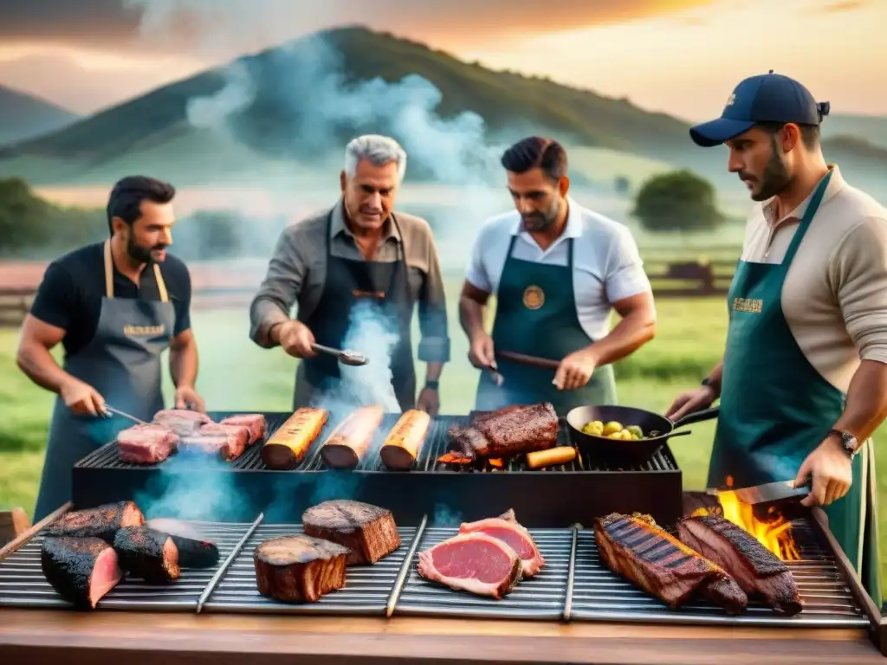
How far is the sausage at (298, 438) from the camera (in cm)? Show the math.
Endpoints: (322, 408), (270, 468)
Actual size ~ 37.6 cm
Size in the image = sqrt((322 - 270)**2 + (468 - 408)**2) = 79 px
Focal length ~ 800 px
Distance = focal length * actual size / size in the image = 800 * 37.6 / 79 = 380.8 cm
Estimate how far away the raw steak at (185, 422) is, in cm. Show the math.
Endpoints: (156, 413), (211, 422)
Actual size ~ 29.5 cm
Size in the image = sqrt((211 - 156)**2 + (422 - 413)**2) = 56 px
Distance = focal length * actual size / size in the image = 800 * 29.5 / 56 = 421.4 cm
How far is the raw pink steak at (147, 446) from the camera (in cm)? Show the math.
Endpoints: (116, 440), (178, 440)
Actual size ~ 29.5 cm
Size in the image = 178 - 116 = 62 px
Distance = focal length * actual size / size in the image = 800 * 29.5 / 62 = 380.6 cm
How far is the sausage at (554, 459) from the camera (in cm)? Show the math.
Endpoints: (526, 462), (576, 452)
Actual size ~ 23.7 cm
Size in the image = sqrt((576 - 526)**2 + (462 - 452)**2) = 51 px
Distance = focal length * actual size / size in the image = 800 * 23.7 / 51 = 371.8 cm
